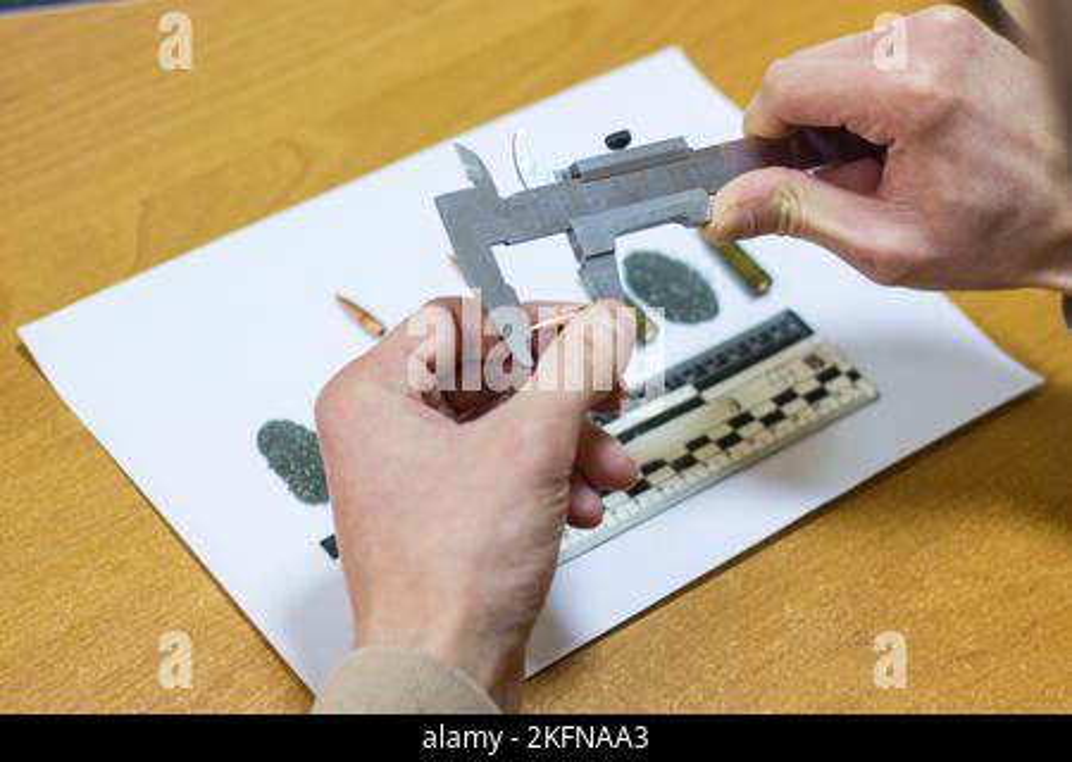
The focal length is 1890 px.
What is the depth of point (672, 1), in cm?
78.5
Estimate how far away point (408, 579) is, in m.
0.517
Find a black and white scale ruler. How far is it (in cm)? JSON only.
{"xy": [725, 417], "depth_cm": 64.9}
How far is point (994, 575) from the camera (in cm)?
62.0
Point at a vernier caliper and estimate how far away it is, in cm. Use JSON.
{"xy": [608, 205], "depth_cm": 56.9}
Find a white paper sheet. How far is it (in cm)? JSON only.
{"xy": [387, 258], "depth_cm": 69.5}
